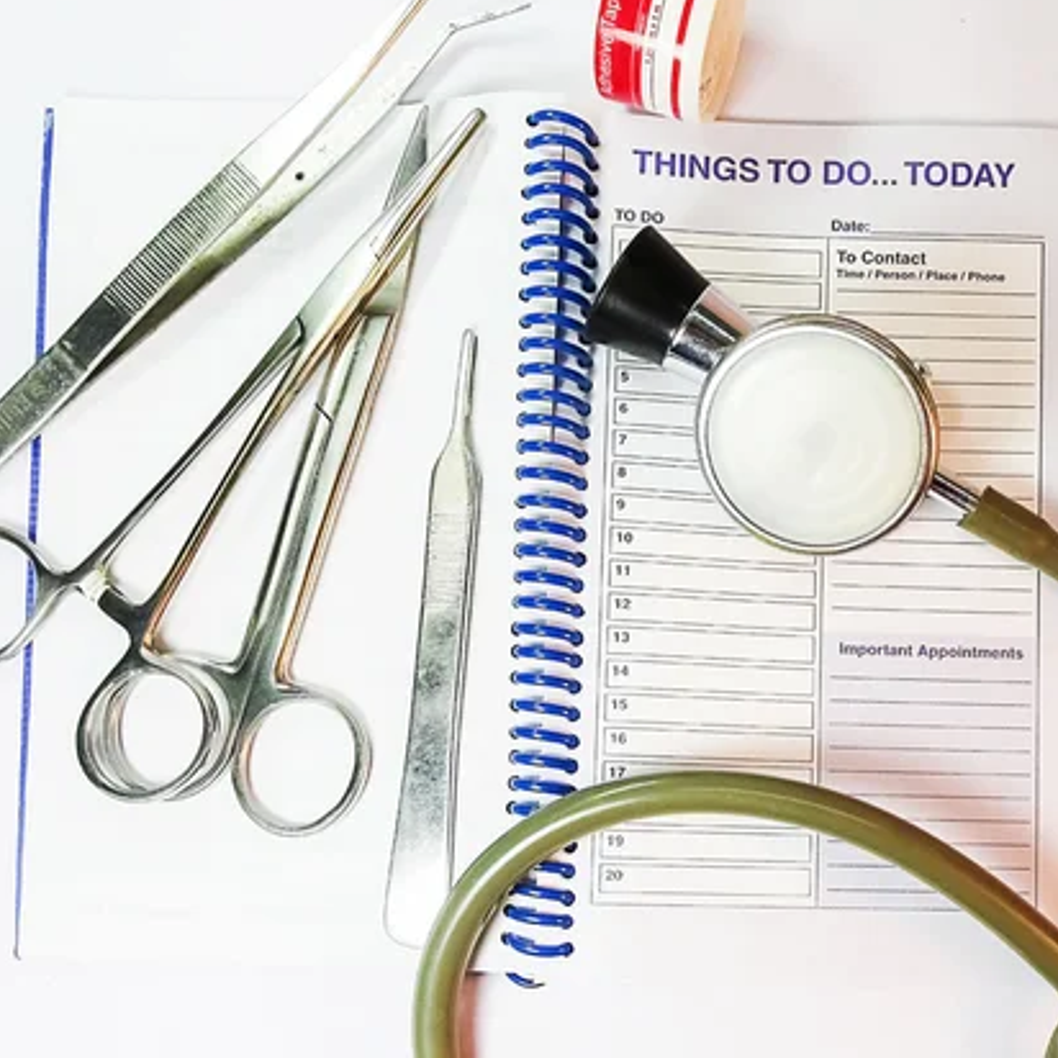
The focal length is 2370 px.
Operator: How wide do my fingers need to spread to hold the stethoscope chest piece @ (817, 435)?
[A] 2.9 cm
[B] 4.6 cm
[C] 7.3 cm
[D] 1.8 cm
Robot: B
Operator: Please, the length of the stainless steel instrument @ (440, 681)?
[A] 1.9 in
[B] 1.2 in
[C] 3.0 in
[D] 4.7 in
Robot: D
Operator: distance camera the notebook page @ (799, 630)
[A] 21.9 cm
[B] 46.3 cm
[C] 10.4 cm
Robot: B
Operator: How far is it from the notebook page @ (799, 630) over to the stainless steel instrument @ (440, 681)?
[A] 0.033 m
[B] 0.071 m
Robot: B
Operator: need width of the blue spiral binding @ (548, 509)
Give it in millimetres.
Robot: 13 mm
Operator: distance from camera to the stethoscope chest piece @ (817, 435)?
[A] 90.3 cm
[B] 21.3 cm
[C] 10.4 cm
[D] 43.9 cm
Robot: D
